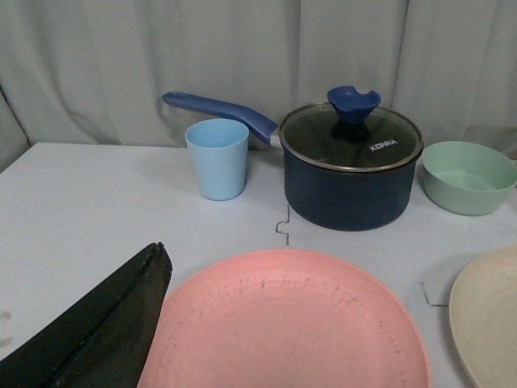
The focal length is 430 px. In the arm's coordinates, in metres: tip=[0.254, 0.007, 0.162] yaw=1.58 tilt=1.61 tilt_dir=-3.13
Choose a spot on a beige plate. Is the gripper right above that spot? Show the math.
Beige plate: at (480, 344)
Spot straight below the gripper: below the picture
Gap right in the picture ≈ 0.160 m
Gap up in the picture ≈ 0.171 m
Picture right, in the arm's axes = (cos(yaw), sin(yaw)) = (cos(1.58), sin(1.58)) = (-0.009, 1.000)
Picture up, in the arm's axes = (-sin(yaw), cos(yaw)) = (-1.000, -0.009)
Move = gap right · picture right + gap up · picture up = 0.160 · (-0.009, 1.000) + 0.171 · (-1.000, -0.009) = (-0.172, 0.158) m
New position = tip + move = (0.254, 0.007) + (-0.172, 0.158) = (0.082, 0.165) m
Length of the move = √((-0.172)² + 0.158²) = 0.234 m
Lined up (within 0.02 m)? 0.234 ≥ 0.02, so no
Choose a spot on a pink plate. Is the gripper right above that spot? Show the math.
Pink plate: at (294, 329)
Spot straight below the gripper: below the picture
Gap right in the picture ≈ 0.000 m
Gap up in the picture ≈ 0.187 m
Picture right, in the arm's axes = (cos(yaw), sin(yaw)) = (cos(1.58), sin(1.58)) = (-0.009, 1.000)
Picture up, in the arm's axes = (-sin(yaw), cos(yaw)) = (-1.000, -0.009)
Move = gap right · picture right + gap up · picture up = 0.000 · (-0.009, 1.000) + 0.187 · (-1.000, -0.009) = (-0.187, -0.002) m
New position = tip + move = (0.254, 0.007) + (-0.187, -0.002) = (0.067, 0.005) m
Length of the move = √((-0.187)² + (-0.002)²) = 0.187 m
Lined up (within 0.02 m)? 0.187 ≥ 0.02, so no
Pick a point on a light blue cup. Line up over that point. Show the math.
Light blue cup: at (215, 163)
Spot straight below the gripper: below the picture
Gap right in the picture ≈ -0.096 m
Gap up in the picture ≈ 0.370 m
Picture right, in the arm's axes = (cos(yaw), sin(yaw)) = (cos(1.58), sin(1.58)) = (-0.009, 1.000)
Picture up, in the arm's axes = (-sin(yaw), cos(yaw)) = (-1.000, -0.009)
Move = gap right · picture right + gap up · picture up = -0.096 · (-0.009, 1.000) + 0.370 · (-1.000, -0.009) = (-0.369, -0.099) m
New position = tip + move = (0.254, 0.007) + (-0.369, -0.099) = (-0.115, -0.092) m
Length of the move = √((-0.369)² + (-0.099)²) = 0.382 m
Lined up to begin with (within 0.02 m)? 0.382 ≥ 0.02, so no
